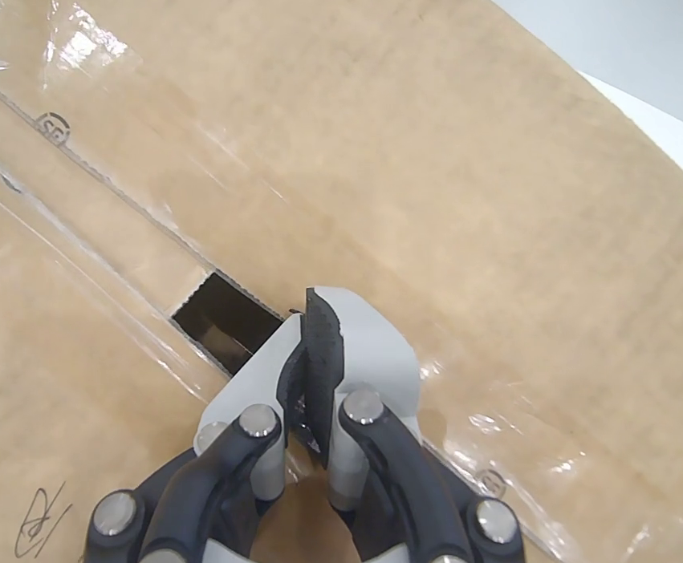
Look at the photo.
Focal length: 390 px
### Pixel <261, 46> is how far from the camera (cm)? Leave out the unit.
16.7

### Which is closer to the camera if you compare pixel <626, 90> and pixel <97, 558>?
pixel <97, 558>

### Out of pixel <373, 358> and pixel <394, 262>, which one is the farther away?
pixel <394, 262>

### Would pixel <220, 462> be farther from the viewpoint than pixel <282, 184>?
No.

### What distance separates pixel <394, 262> from pixel <220, 462> (cm)? Leave out the unit.
10.0

### I need the actual distance from pixel <97, 558> to pixel <626, 90>, not the on-screen one. In cm, please. Leave out the unit.
49.4

### Please give distance of pixel <373, 358> from pixel <282, 184>. In cm, please. Leave out the unit.
8.8

